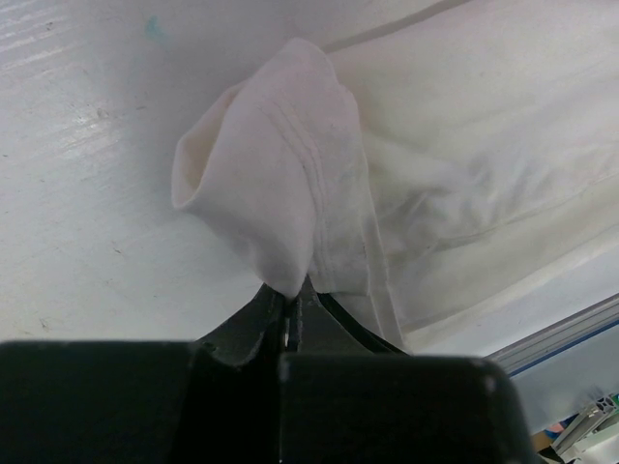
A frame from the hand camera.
Q: Please estimate how far point <187, 99> lies from point <202, 289>. Use centimetres. Return JSON.
A: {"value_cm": 9.0}
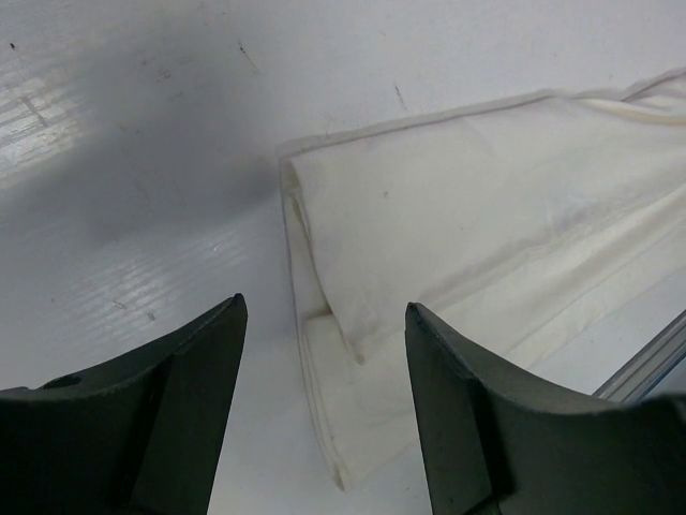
Q: Please estimate how far point <322, 399> lies from point <373, 149>. Use centimetres. Return JSON.
A: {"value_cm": 15.9}
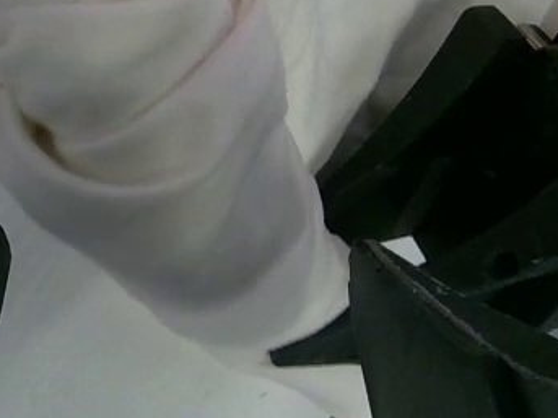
Q: Please estimate how far point <156, 166> lies from point <350, 171>. Use centimetres. Return JSON.
A: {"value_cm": 12.1}
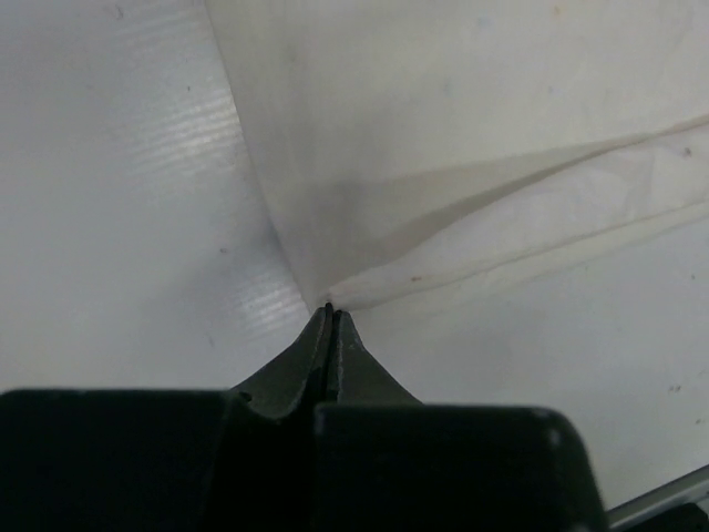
Q: Please estimate how far point <437, 371> lies from point <49, 355>. Use centimetres. Return JSON.
A: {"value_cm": 21.4}
